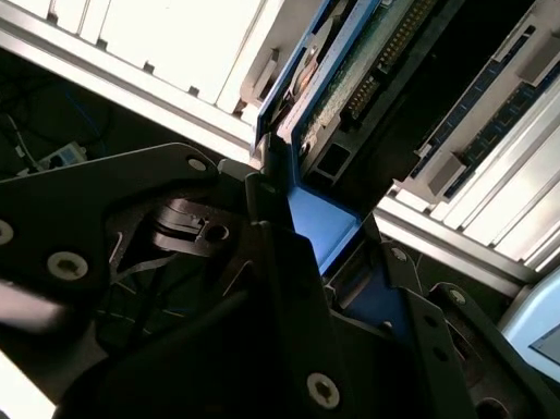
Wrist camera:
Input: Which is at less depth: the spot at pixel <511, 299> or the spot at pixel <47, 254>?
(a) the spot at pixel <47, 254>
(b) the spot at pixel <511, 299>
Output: (a)
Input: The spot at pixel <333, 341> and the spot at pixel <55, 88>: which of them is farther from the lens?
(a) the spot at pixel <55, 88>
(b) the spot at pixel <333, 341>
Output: (a)
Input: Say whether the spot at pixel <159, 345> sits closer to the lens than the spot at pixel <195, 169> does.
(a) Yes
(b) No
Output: (a)
